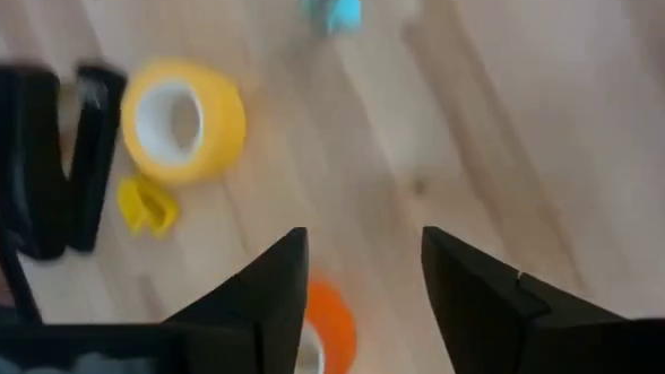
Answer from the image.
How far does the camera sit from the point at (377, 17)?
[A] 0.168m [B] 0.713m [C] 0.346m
[A]
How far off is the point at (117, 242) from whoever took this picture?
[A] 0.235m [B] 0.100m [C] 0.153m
[A]
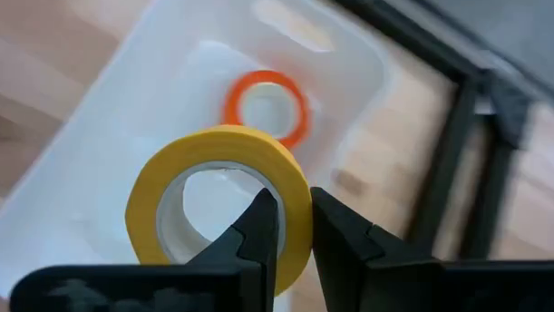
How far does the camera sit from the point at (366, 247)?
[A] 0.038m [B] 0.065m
[B]
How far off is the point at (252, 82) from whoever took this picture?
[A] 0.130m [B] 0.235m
[B]
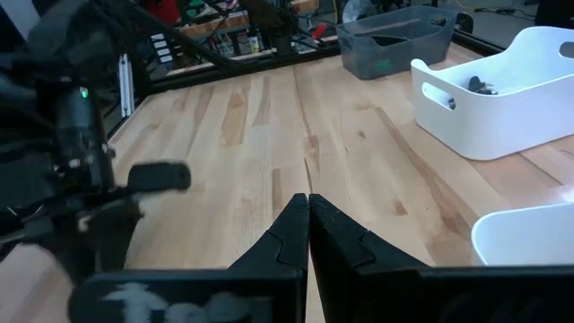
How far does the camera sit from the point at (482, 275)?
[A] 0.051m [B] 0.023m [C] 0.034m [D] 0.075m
[C]
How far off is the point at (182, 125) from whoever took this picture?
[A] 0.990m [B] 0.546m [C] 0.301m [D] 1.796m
[B]
